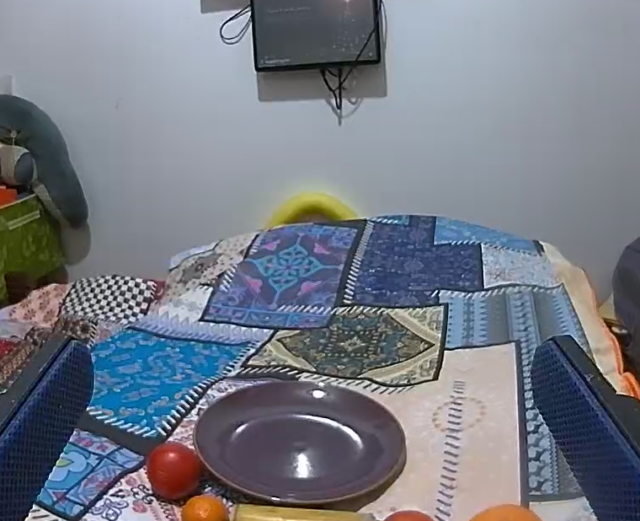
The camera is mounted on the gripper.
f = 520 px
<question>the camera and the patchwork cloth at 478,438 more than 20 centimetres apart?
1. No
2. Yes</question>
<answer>2. Yes</answer>
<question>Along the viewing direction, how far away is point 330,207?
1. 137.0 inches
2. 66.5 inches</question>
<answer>2. 66.5 inches</answer>
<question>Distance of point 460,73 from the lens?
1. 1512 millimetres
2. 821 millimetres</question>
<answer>1. 1512 millimetres</answer>
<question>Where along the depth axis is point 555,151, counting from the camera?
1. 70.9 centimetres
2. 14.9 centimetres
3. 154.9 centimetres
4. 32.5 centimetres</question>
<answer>3. 154.9 centimetres</answer>
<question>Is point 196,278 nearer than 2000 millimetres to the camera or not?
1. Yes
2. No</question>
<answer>1. Yes</answer>
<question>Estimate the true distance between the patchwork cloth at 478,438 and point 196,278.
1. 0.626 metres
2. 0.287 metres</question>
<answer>1. 0.626 metres</answer>
